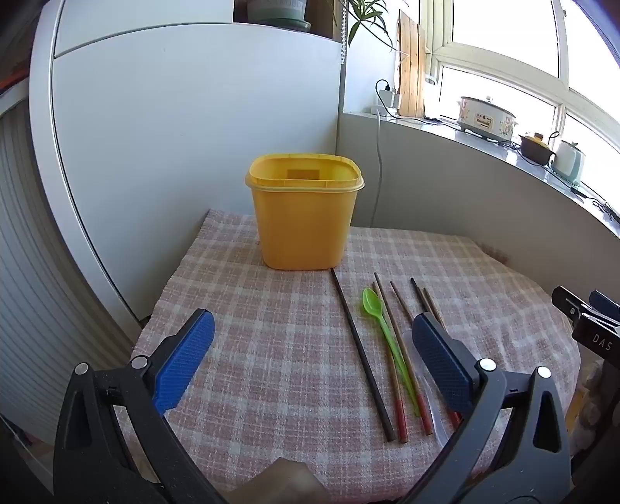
**How long is the yellow bin at [304, 195], measured along its longest visible side? Tell me briefly.**
Looks like 16.9 cm.

**What's the depth of the black chopstick at [386, 424] in this frame? Tell me briefly.**
I'd say 16.9 cm.

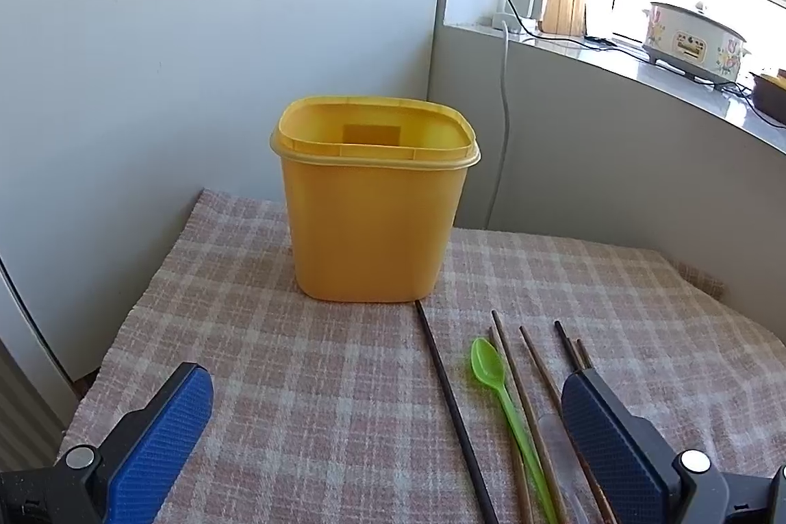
**What's the depth of the yellow bin at [372, 170] in this frame? Tell me briefly.**
I'd say 25.9 cm.

